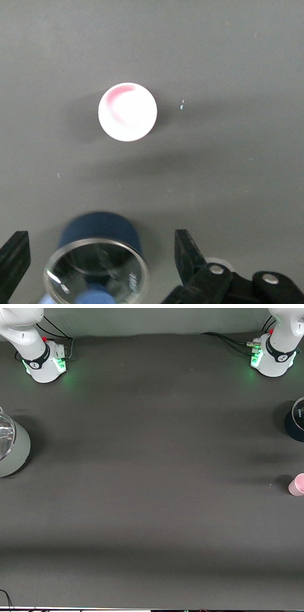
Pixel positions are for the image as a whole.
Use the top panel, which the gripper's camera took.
### The gripper should point straight at the pink cup located at (128, 111). How far must it move in each in-plane direction? Give it in cm.
Right by 2.5 cm, up by 10.6 cm.

### how far forward must the claw go to be level with the pink cup located at (128, 111)
Give it in cm.
24.4 cm.

